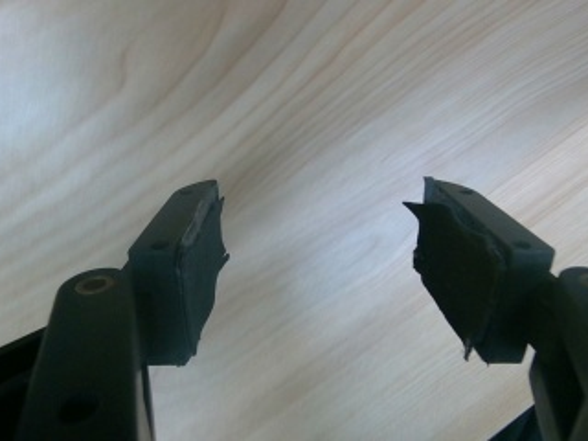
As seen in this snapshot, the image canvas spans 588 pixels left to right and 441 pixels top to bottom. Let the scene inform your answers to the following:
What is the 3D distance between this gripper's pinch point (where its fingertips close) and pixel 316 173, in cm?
8.0

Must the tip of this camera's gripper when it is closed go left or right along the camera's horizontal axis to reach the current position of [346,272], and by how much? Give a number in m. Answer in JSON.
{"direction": "right", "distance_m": 0.020}

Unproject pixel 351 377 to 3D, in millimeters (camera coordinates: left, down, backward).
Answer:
(-29, 77, -196)

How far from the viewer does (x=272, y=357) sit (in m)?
0.189

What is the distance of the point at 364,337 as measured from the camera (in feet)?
0.642

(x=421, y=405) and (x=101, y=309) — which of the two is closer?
(x=101, y=309)

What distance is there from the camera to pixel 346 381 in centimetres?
19.6

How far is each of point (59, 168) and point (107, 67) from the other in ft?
0.157

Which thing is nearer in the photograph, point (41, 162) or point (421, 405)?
point (41, 162)

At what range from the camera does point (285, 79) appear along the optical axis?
0.181m

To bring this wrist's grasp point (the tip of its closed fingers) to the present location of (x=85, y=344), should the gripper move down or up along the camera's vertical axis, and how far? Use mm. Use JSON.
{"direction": "down", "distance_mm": 24}

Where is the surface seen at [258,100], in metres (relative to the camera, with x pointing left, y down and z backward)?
(0.016, -0.054, -0.180)

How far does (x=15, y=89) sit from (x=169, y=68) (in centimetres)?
6.4

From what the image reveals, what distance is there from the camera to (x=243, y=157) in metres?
0.181

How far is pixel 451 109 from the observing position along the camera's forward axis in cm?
19.3

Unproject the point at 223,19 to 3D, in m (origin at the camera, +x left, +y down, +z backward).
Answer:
(0.031, -0.089, -0.175)

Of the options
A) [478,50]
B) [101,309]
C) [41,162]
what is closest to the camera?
[101,309]

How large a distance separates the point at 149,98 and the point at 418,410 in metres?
0.198

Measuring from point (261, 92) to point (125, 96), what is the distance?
59 mm

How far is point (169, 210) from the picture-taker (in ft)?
0.315

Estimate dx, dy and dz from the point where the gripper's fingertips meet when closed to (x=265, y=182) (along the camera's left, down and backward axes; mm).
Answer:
(18, -13, -75)

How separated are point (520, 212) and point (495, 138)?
4.0cm

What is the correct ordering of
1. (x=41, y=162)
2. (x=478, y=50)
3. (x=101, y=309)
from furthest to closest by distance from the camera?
(x=478, y=50) → (x=41, y=162) → (x=101, y=309)

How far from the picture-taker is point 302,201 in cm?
18.6

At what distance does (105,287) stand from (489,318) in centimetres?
7.6

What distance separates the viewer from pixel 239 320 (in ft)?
0.610
